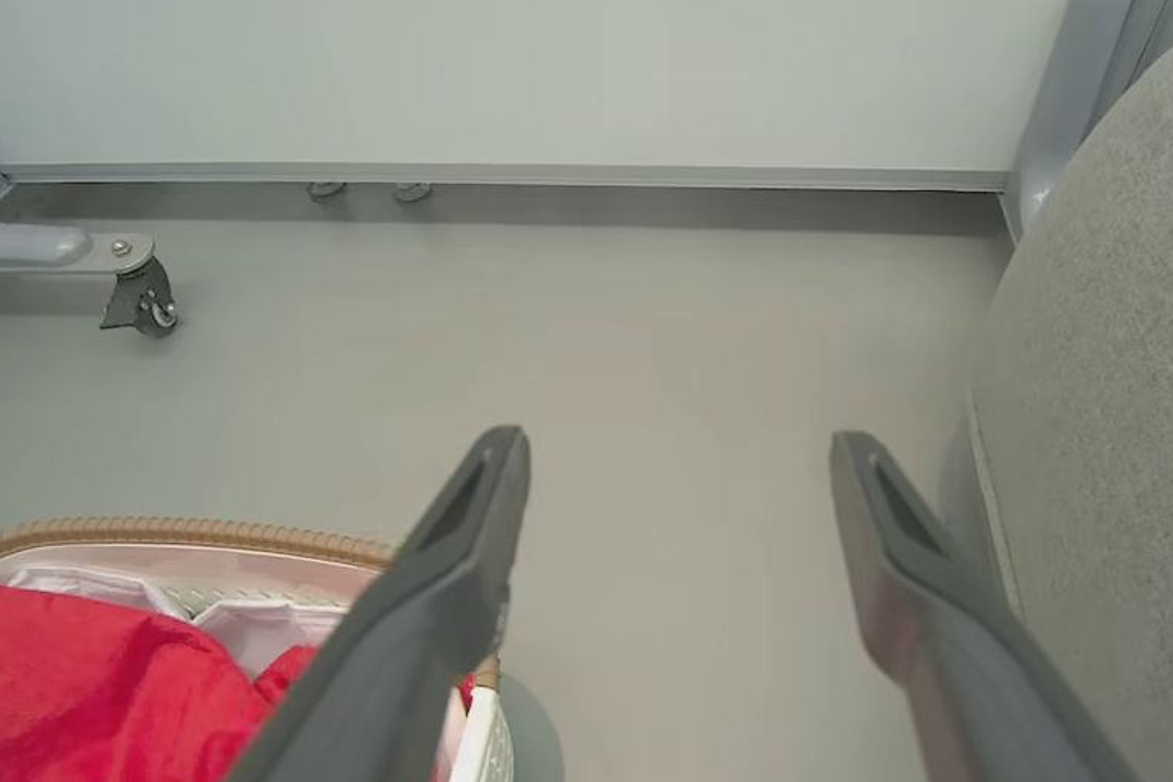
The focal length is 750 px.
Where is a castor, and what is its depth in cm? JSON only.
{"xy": [138, 301], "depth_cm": 61.4}
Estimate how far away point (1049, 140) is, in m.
0.57
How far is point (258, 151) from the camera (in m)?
0.66
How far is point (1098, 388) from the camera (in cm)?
27.2
